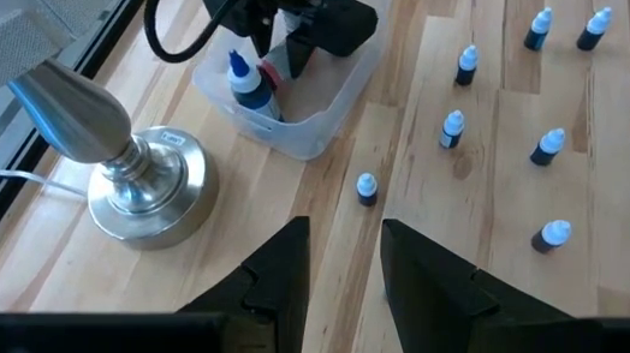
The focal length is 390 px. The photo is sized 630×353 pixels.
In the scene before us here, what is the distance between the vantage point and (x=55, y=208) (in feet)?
1.419

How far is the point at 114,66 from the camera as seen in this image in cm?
52.4

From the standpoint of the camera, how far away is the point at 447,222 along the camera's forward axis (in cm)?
36.6

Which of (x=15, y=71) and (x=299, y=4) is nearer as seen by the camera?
(x=15, y=71)

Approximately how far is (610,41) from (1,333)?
565mm

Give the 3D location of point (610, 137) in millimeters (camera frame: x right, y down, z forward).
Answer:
(294, -39, 381)

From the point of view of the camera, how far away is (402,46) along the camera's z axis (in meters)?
0.472

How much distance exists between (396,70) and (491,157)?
15.0 cm

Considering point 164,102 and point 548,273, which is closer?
point 548,273

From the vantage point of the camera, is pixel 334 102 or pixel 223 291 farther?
pixel 334 102

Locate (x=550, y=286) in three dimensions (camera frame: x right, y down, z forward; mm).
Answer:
(200, 94, 329)

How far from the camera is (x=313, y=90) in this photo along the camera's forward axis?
18.03 inches

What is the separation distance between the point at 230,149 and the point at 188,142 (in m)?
0.050

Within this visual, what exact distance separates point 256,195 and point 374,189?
0.410 feet

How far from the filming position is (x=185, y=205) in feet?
1.233

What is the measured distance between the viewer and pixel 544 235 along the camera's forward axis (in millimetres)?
323

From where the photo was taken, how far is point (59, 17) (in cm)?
13.0

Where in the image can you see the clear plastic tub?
[332, 102]
